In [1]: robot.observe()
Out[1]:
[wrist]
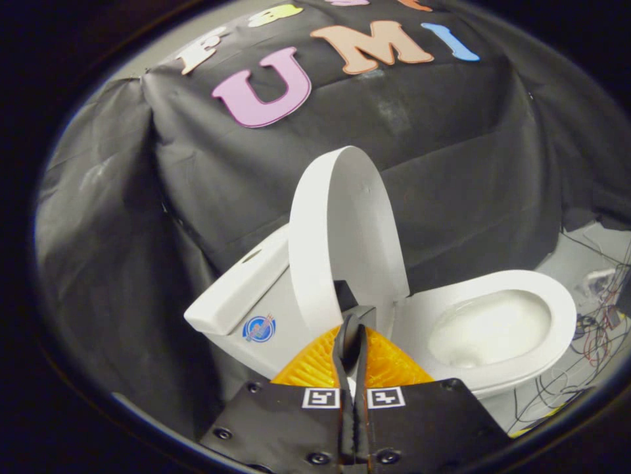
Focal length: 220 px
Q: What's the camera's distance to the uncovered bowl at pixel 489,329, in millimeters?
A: Estimated at 307 mm.
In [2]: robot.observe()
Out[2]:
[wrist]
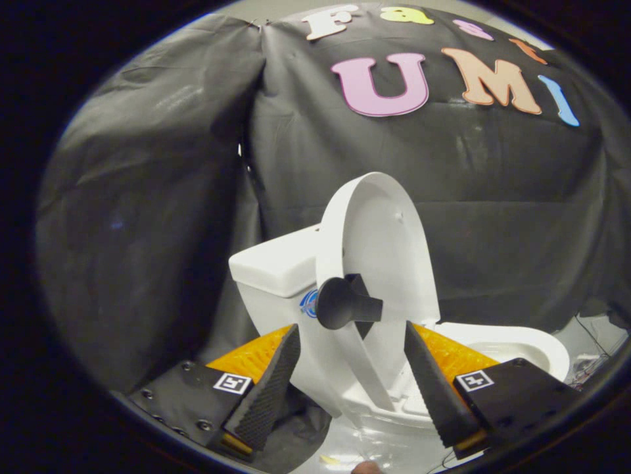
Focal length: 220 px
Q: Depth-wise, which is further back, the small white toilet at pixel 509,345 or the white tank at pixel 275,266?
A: It would be the small white toilet.
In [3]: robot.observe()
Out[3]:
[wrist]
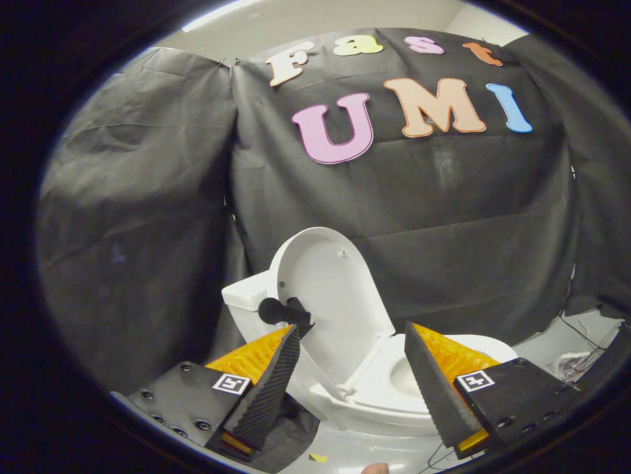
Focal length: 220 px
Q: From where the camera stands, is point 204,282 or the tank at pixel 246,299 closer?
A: The tank at pixel 246,299 is closer.
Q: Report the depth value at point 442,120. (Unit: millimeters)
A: It's roughly 552 mm from the lens.
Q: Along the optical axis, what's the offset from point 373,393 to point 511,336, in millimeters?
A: Roughly 214 mm farther from the camera.
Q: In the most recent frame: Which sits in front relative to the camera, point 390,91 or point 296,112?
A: It's point 390,91.
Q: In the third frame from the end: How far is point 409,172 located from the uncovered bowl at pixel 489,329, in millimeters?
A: Roughly 539 mm in a straight line.
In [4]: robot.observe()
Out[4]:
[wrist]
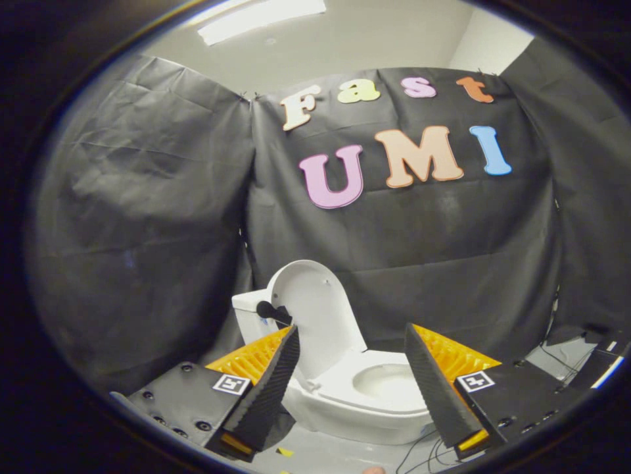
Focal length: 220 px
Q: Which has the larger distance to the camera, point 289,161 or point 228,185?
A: Point 289,161 is the more distant one.
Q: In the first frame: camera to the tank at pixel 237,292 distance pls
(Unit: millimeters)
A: About 242 mm from the camera.
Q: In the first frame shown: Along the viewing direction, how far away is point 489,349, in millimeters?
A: That's 276 mm.
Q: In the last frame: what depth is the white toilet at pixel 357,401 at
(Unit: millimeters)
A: That's 325 mm.
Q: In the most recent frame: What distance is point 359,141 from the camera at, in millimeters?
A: 862 mm from the camera.
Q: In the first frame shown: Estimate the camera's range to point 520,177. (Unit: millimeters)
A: Its depth is about 497 mm.
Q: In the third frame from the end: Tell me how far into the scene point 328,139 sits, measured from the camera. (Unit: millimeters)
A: 591 mm or so.
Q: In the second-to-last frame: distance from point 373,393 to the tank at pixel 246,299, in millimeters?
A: Approximately 320 mm.
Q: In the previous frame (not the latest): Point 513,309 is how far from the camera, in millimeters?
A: Somewhere near 537 mm.
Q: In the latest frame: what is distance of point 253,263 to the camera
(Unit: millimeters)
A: Point 253,263 sits about 961 mm away.
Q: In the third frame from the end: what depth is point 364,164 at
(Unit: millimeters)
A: Somewhere near 587 mm.
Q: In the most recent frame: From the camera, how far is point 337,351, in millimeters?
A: Around 579 mm.
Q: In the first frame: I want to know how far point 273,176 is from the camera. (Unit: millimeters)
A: 604 mm, roughly.
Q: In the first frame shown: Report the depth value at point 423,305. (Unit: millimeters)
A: Around 395 mm.
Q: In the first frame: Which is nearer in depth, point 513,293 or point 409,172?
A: Point 513,293, I think.
